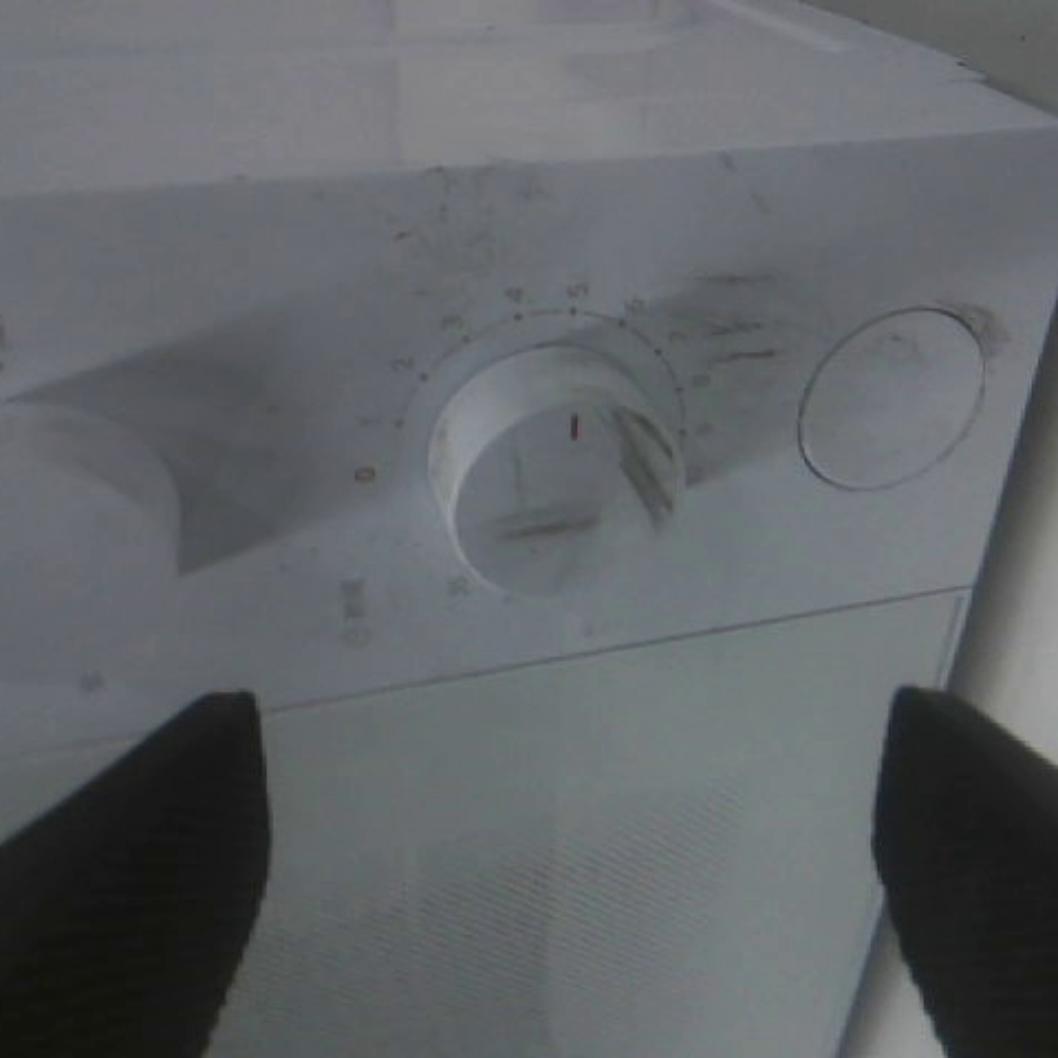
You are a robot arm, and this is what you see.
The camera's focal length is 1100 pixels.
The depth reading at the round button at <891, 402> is 19.1 cm.
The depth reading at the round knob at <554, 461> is 16.0 cm.
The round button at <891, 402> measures 3.5 cm across.
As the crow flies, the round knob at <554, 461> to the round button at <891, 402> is 6.7 cm.
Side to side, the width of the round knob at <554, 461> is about 3.5 cm.
